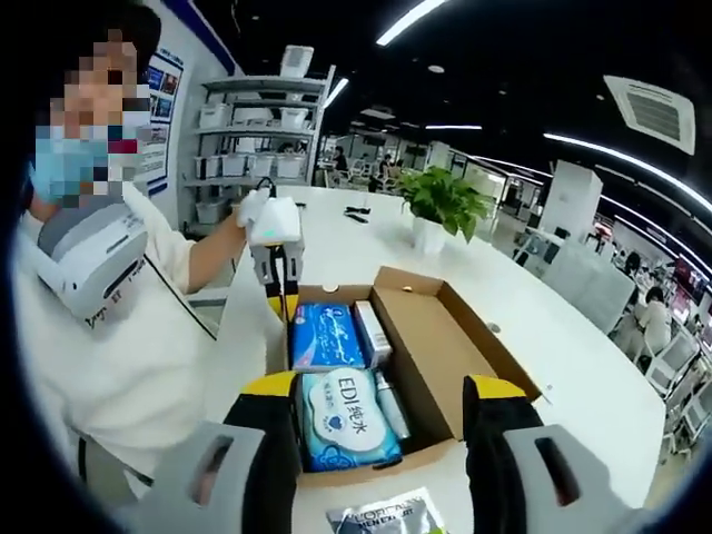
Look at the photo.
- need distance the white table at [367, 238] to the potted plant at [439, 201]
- 0.303 metres
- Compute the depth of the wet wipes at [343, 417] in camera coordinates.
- 0.214 metres
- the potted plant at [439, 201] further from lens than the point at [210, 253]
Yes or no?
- Yes
